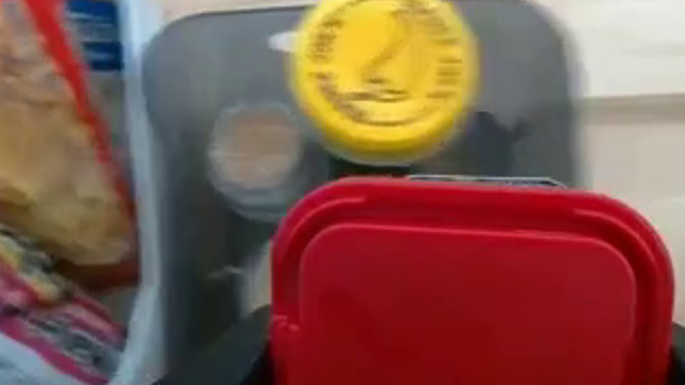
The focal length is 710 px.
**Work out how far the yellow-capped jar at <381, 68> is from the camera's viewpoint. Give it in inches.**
7.4

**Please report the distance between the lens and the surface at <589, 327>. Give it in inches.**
3.0

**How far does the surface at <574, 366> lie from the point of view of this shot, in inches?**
3.0

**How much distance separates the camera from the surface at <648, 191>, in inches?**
11.4

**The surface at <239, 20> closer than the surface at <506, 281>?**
no

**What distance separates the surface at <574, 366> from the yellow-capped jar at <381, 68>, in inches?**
4.9

